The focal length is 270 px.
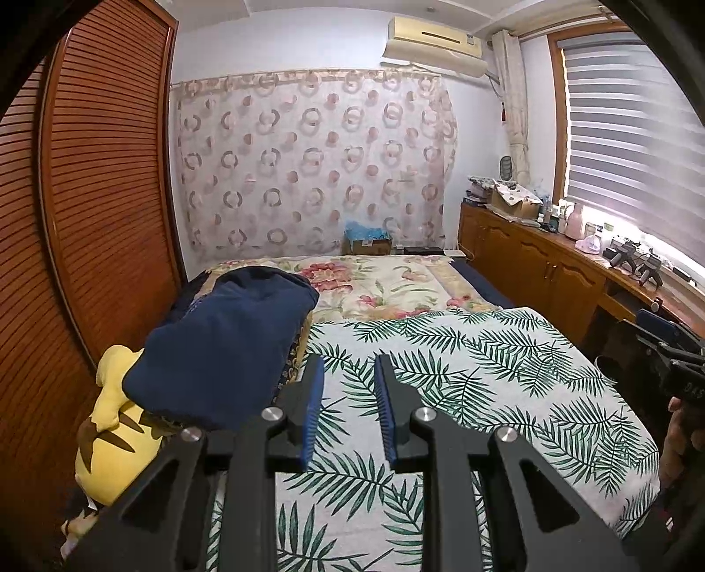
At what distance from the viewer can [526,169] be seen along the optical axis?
169.4cm

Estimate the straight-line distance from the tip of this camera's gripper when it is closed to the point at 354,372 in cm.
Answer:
25.0

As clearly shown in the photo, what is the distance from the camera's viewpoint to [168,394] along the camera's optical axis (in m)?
0.197

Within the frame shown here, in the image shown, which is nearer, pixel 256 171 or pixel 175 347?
pixel 175 347

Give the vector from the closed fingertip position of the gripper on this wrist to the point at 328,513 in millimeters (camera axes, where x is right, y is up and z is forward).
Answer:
(-20, -172, 59)

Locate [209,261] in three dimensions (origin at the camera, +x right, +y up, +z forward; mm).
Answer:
(-1186, 259, 2060)

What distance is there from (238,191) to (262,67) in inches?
41.04

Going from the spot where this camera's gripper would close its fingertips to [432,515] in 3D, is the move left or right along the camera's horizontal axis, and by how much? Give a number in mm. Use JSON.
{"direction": "right", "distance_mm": 18}

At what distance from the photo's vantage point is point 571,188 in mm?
1367

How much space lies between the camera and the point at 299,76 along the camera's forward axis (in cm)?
152.7

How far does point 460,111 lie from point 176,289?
243.8 cm

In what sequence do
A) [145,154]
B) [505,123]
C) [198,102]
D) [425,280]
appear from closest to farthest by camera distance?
[145,154] → [425,280] → [198,102] → [505,123]

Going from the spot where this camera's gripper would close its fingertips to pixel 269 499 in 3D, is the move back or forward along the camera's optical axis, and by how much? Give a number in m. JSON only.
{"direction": "back", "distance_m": 0.083}

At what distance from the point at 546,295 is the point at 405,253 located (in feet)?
3.793

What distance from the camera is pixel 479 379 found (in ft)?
1.115

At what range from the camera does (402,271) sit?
138.3cm

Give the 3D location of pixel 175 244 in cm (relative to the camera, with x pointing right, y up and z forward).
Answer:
(-84.1, 23.1, 110.0)

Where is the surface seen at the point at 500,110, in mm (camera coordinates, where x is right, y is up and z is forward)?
(1396, 1685, 1791)

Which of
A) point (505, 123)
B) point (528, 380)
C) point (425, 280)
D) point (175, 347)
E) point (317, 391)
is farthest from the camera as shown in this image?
point (505, 123)

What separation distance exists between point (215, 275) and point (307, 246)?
1001 mm

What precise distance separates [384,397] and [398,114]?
7.336 feet

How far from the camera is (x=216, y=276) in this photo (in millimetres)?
1220

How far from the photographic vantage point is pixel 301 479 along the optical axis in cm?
22.1

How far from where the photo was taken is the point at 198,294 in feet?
3.498

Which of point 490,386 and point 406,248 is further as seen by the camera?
point 406,248

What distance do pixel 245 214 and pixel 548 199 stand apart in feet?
7.644

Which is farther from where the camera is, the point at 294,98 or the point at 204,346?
the point at 294,98
